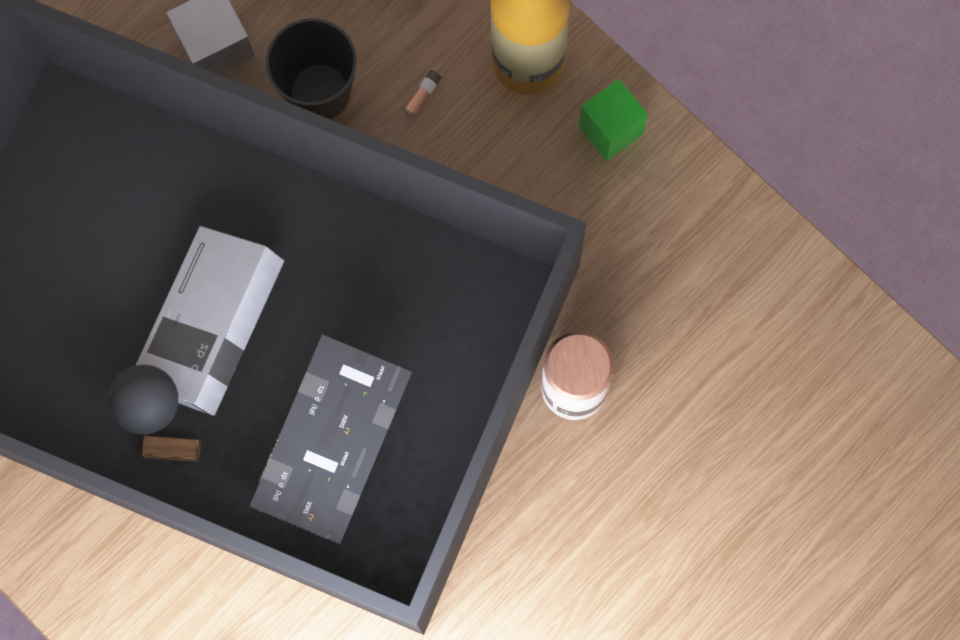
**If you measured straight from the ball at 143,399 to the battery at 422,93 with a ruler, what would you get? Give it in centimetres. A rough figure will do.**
43

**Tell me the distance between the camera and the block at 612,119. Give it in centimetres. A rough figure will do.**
205

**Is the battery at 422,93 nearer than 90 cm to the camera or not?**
No.

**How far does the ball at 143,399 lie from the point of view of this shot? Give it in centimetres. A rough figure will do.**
195

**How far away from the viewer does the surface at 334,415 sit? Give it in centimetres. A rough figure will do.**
194

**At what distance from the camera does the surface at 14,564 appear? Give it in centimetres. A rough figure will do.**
203

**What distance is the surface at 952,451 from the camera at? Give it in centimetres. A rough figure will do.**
205

